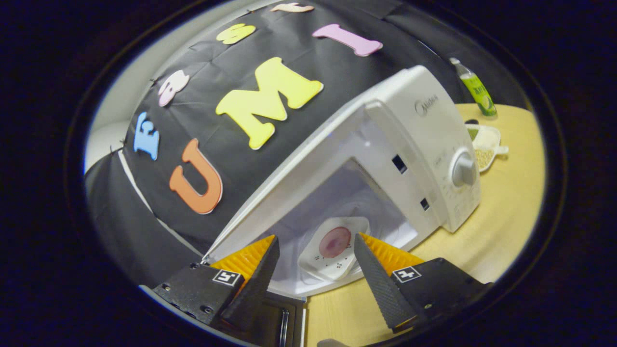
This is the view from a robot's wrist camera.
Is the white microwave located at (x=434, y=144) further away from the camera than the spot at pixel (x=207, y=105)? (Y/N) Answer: N
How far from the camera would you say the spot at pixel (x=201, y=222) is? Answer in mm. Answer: 616 millimetres
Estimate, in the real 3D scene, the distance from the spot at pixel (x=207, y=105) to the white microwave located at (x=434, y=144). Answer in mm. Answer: 724 millimetres
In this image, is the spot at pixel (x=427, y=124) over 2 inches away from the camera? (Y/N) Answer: Y
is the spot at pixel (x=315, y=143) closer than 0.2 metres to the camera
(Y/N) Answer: Y
